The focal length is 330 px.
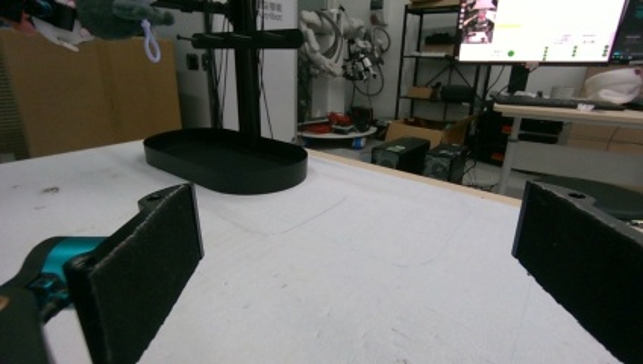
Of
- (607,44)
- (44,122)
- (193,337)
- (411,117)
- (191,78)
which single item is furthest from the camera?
(411,117)

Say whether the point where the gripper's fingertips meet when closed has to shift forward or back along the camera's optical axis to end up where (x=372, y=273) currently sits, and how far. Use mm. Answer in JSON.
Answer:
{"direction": "forward", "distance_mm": 150}

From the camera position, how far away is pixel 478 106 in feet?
9.115

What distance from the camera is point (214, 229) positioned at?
1.067 feet

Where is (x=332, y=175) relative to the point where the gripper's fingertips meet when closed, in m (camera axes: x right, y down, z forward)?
(0.008, -0.016, 0.367)

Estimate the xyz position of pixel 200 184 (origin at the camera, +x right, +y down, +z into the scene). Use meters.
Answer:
(-0.156, 0.004, 0.428)

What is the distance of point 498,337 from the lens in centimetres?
20.4

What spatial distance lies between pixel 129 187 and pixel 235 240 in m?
0.208

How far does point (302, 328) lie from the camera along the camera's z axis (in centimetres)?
20.9

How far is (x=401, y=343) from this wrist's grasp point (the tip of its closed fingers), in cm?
13.2

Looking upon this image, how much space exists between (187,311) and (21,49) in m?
2.161

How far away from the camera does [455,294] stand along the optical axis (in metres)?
0.241

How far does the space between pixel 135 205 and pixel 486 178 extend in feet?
7.903

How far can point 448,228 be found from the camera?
0.335m

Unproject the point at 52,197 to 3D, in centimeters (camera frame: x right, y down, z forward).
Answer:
(-31.9, 2.0, 38.7)

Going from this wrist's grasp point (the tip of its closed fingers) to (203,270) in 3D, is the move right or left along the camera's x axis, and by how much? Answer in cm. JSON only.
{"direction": "left", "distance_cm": 10.2}

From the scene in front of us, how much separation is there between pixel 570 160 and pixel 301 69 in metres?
2.224

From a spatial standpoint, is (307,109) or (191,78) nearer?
(191,78)

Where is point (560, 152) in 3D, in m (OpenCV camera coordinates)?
(1.150, -0.140, 1.574)

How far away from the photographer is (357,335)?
204mm

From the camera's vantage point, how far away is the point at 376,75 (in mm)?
3304

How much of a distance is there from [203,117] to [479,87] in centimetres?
228.8

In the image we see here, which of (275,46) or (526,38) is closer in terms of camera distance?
(275,46)

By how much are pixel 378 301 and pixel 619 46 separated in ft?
5.368

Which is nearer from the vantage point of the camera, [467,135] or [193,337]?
[193,337]

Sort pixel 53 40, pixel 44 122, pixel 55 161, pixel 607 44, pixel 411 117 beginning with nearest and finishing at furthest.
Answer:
pixel 53 40
pixel 55 161
pixel 607 44
pixel 44 122
pixel 411 117

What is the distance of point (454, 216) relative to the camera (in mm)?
360
